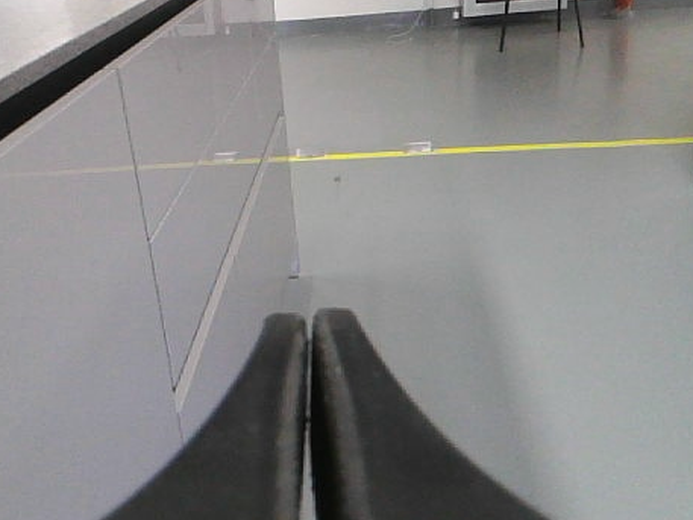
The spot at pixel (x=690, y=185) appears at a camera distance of 248 centimetres.
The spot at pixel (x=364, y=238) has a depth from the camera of 226 centimetres.
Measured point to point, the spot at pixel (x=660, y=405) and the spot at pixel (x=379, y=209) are 112 centimetres apart.
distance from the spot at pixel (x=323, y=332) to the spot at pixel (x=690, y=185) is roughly 265 centimetres
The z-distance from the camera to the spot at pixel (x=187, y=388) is 93 centimetres.
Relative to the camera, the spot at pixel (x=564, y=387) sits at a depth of 160 centimetres.
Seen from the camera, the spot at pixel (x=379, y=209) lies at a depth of 244 centimetres.
